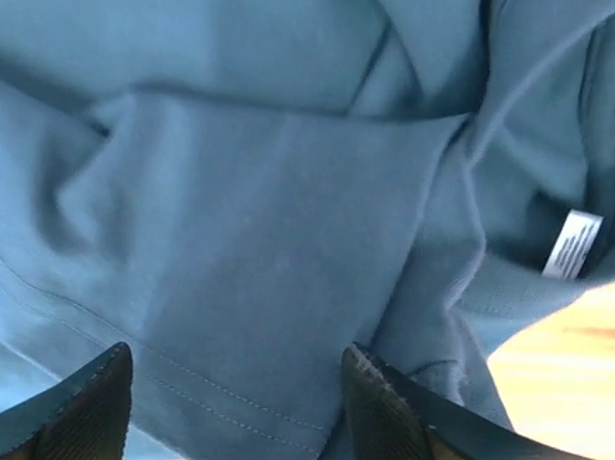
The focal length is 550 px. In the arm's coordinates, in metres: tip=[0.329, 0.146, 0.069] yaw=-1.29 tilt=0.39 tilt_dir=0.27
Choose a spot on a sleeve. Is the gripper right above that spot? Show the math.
Sleeve: pixel (262, 270)
Where the gripper would land: (237, 320)
Gap right in the image ≈ 0.007 m
Gap up in the image ≈ 0.014 m
Image right, in the arm's axes = (cos(yaw), sin(yaw)) = (cos(-1.29), sin(-1.29)) = (0.277, -0.961)
Image up, in the arm's axes = (-sin(yaw), cos(yaw)) = (0.961, 0.277)
Move = gap right × image right + gap up × image up = 0.007 × (0.277, -0.961) + 0.014 × (0.961, 0.277) = (0.015, -0.003) m
New position = tip + move = (0.329, 0.146) + (0.015, -0.003) = (0.344, 0.143) m
Distance to move = √(0.015² + (-0.003)²) = 0.015 m
Lined up (within 0.02 m)? 0.015 < 0.02, so yes
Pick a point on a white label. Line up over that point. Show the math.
White label: pixel (572, 242)
Where the gripper would land: (237, 320)
Gap right in the image ≈ 0.105 m
Gap up in the image ≈ 0.020 m
Image right, in the arm's axes = (cos(yaw), sin(yaw)) = (cos(-1.29), sin(-1.29)) = (0.277, -0.961)
Image up, in the arm's axes = (-sin(yaw), cos(yaw)) = (0.961, 0.277)
Move = gap right × image right + gap up × image up = 0.105 × (0.277, -0.961) + 0.020 × (0.961, 0.277) = (0.048, -0.095) m
New position = tip + move = (0.329, 0.146) + (0.048, -0.095) = (0.377, 0.051) m
Distance to move = √(0.048² + (-0.095)²) = 0.106 m
Lined up before moving (within 0.02 m)? 0.106 ≥ 0.02, so no
